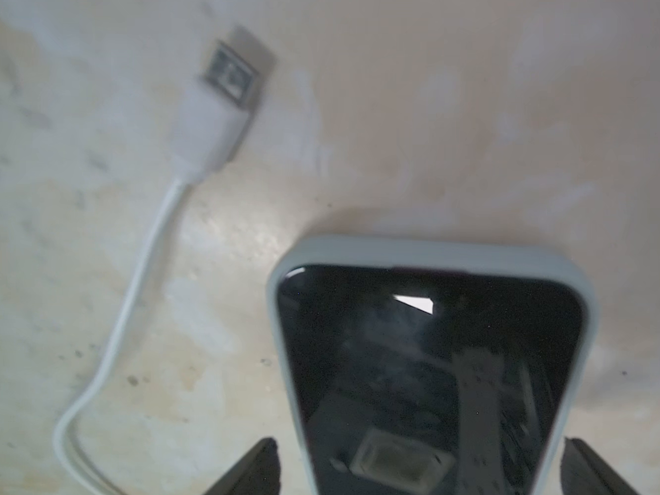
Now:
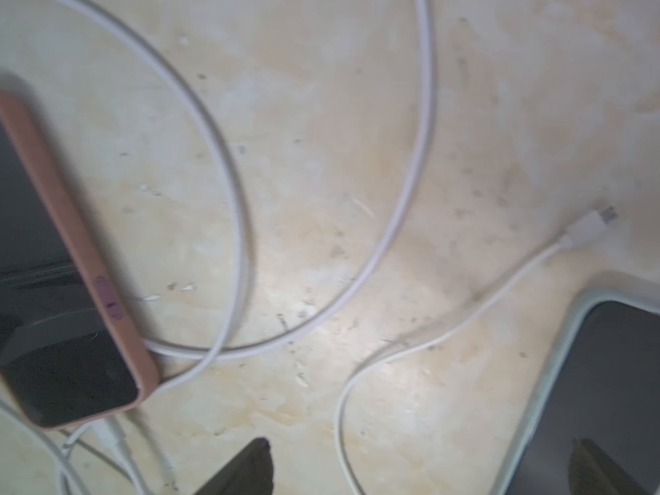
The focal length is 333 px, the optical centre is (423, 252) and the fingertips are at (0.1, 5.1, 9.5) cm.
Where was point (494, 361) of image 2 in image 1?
[231, 379]
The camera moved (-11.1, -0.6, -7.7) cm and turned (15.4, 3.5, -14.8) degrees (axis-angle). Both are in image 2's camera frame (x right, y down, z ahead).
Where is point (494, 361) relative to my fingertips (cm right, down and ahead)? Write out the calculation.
Match in image 1: (231, 379)
Lens distortion: small
Corrected for the turn = (231, 379) rotated by (-15.4, -3.5, 14.8) degrees = (130, 433)
Disparity in x = 130 − 494 = -364 px
Pixels from centre = 130 − 423 = -293 px
Depth = (focal length × move right − pixels from centre × move ahead) / disparity = (333 × (-11.1) − (-293) × (-7.7)) / (-364) = (-3696.3 − 2256.1) / (-364) = -5952.4 / (-364) = 16.4 cm
Right of the camera ≈ 3.5 cm
Down from the camera ≈ 5.0 cm
From the fingertips = (right, down, depth) − fingertips = (3.5, 5.0, 16.4) − (0.1, 5.1, 9.5) = (3.4, -0.1, 6.9) cm
Between the fingers? no
